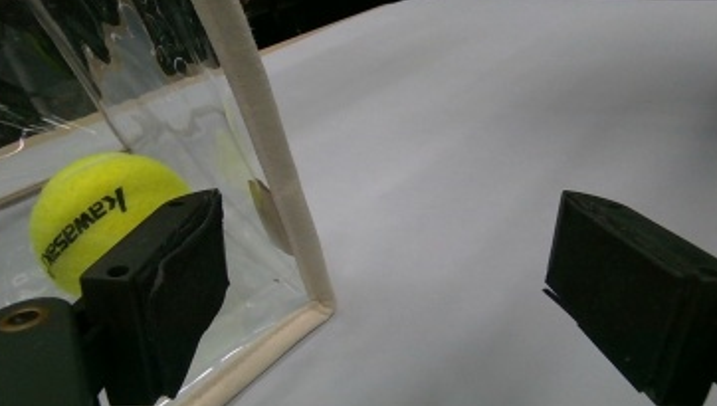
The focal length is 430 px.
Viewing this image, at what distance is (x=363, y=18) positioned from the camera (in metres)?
0.595

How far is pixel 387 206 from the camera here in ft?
0.778

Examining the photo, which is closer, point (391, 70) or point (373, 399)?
point (373, 399)

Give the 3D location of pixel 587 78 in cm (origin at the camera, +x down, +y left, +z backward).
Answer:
(-10.0, -18.3, -34.5)

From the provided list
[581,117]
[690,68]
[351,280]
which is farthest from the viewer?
[690,68]

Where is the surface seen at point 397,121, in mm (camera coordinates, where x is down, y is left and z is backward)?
(-60, -29, -322)

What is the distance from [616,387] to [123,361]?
14.8 cm

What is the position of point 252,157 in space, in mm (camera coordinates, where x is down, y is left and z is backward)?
(-16, 38, -154)

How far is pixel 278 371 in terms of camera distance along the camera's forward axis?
161 millimetres

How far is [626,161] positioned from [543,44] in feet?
0.728

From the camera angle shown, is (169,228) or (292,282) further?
(292,282)

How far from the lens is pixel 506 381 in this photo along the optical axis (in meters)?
0.147

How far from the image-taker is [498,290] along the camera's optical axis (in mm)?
180

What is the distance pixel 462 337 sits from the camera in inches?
6.45

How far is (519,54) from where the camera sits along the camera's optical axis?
0.407m

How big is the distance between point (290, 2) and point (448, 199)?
1.484 m

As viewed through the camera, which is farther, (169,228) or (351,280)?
(351,280)

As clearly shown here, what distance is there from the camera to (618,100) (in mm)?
309

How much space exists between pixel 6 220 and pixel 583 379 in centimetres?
33.3

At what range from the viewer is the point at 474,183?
0.246 meters

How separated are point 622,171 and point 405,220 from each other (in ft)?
0.414

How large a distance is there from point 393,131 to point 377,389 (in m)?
0.198

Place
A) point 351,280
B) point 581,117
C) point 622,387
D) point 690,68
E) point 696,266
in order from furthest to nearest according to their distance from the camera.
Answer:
point 690,68
point 581,117
point 351,280
point 622,387
point 696,266
